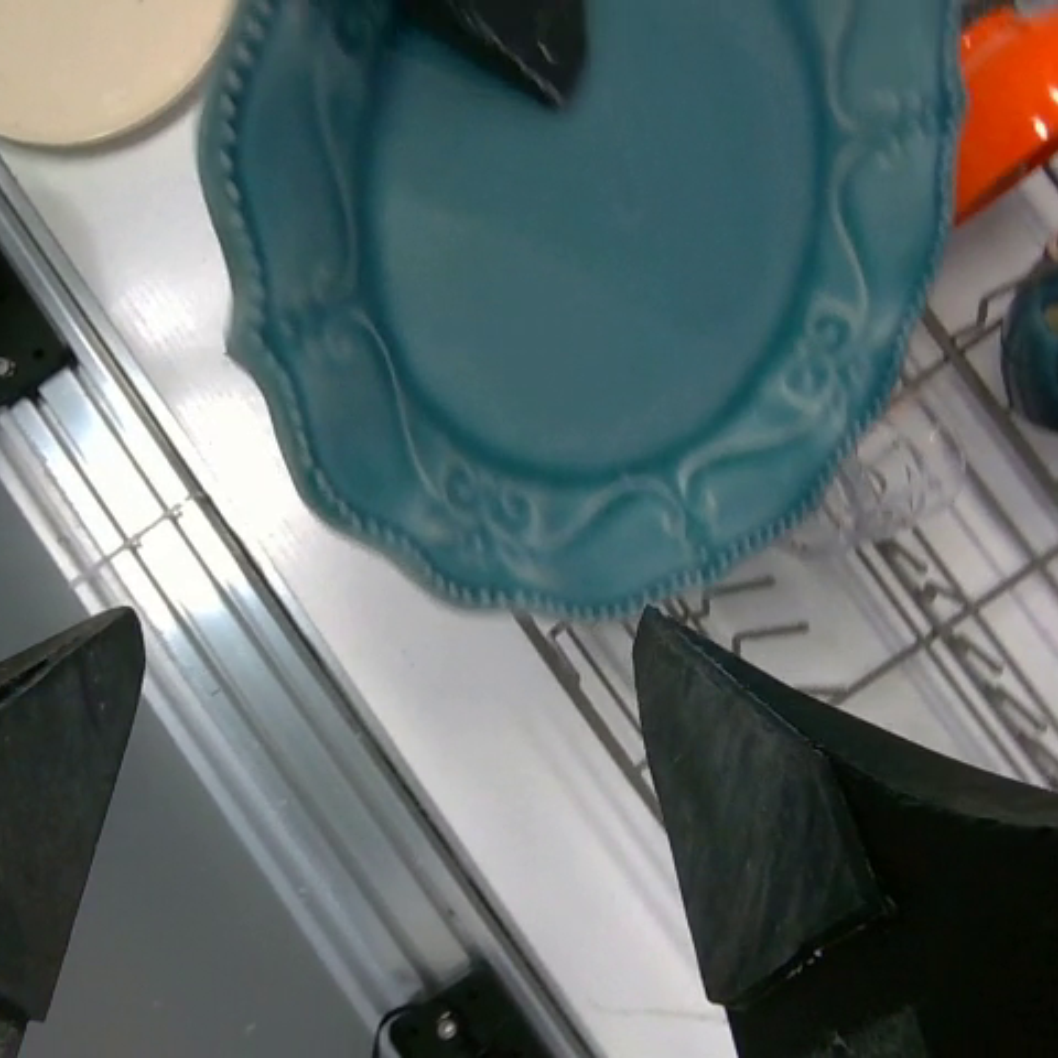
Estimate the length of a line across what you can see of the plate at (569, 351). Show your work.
Physical size: about 12.2 cm
Edge pixels: (581, 82), (581, 616)
Size in the image = 616 - 82 = 534 px
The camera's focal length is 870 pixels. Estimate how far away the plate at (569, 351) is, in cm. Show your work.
Distance from the camera = focal length * physical size / size in the image = 870 * 12.2 / 534 = 19.9 cm
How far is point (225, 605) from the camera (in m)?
0.490
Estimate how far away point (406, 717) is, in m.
0.483
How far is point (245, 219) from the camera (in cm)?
16.1
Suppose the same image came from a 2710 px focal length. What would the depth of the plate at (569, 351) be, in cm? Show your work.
Distance from the camera = focal length * physical size / size in the image = 2710 * 12.2 / 534 = 61.9 cm
